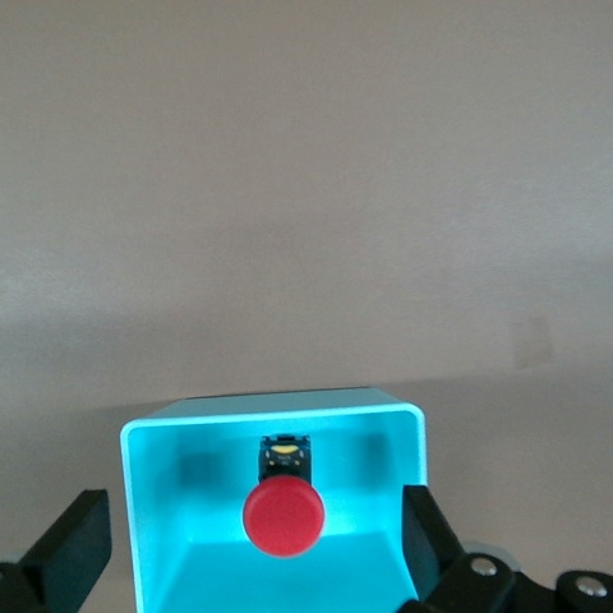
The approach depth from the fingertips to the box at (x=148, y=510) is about 0.082 metres.
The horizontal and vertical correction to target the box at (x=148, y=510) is 0.062 metres left and 0.046 metres down.
